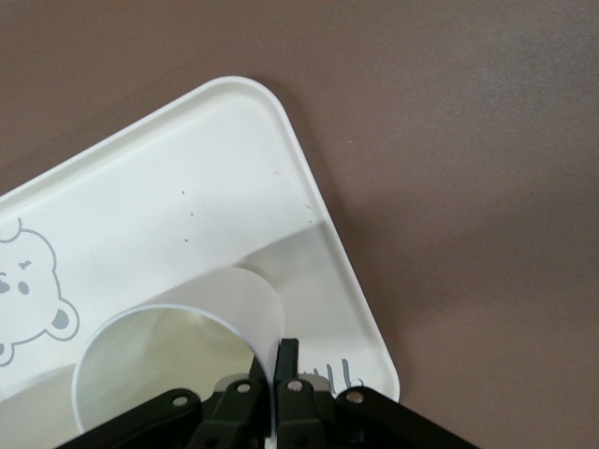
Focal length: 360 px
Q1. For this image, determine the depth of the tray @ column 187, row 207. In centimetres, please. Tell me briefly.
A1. 22 cm from the camera.

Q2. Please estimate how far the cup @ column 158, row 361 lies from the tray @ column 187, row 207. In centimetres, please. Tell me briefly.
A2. roughly 9 cm

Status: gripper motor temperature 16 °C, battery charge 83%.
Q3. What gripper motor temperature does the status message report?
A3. The reported gripper motor temperature is 16 °C.

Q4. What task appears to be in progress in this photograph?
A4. A black gripper appears to be picking up or setting down a cup on a tray.

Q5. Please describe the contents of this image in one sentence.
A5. A black gripper holds the rim of a white cup over a white tray decorated with a cartoon bear, which rests on a plain brown surface.

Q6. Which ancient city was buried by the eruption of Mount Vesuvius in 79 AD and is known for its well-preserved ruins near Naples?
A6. The city was Pompeii, although nearby Herculaneum was also buried by the same eruption.

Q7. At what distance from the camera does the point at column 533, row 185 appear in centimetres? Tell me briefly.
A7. Somewhere near 19 cm.

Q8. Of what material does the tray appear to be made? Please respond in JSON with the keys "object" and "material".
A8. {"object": "tray", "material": "plastic"}

